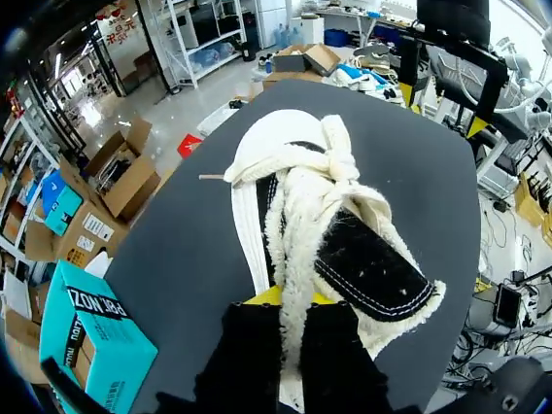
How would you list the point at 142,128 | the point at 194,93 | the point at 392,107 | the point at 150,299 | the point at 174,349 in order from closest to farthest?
1. the point at 174,349
2. the point at 150,299
3. the point at 392,107
4. the point at 142,128
5. the point at 194,93

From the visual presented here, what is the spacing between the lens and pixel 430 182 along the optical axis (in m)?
0.344

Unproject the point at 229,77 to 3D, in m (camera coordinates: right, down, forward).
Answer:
(-0.684, -1.826, 2.437)

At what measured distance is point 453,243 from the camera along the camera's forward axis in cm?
27.2

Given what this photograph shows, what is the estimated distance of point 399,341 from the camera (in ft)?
0.711

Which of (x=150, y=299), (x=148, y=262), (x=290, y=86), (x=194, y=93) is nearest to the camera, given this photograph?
(x=150, y=299)

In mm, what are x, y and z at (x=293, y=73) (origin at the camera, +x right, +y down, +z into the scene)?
(101, -871, 1132)

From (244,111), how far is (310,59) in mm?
849

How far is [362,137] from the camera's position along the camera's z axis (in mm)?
429

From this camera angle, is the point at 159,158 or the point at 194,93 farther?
the point at 194,93

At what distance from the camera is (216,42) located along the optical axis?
223.4 centimetres

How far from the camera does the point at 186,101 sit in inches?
89.15

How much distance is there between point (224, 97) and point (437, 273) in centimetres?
248.3

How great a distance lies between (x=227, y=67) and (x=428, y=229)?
3.463 metres

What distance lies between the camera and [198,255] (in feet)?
1.112

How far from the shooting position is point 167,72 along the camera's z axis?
225.6 cm

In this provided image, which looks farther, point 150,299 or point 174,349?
point 150,299

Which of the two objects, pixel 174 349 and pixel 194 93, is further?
pixel 194 93

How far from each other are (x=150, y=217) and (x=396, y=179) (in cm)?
53.1

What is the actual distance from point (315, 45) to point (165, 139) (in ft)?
5.554

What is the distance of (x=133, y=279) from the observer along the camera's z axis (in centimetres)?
33.0

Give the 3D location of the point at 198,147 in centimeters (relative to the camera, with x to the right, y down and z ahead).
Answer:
(-20.1, -15.4, 49.1)

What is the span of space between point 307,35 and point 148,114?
106.30 inches
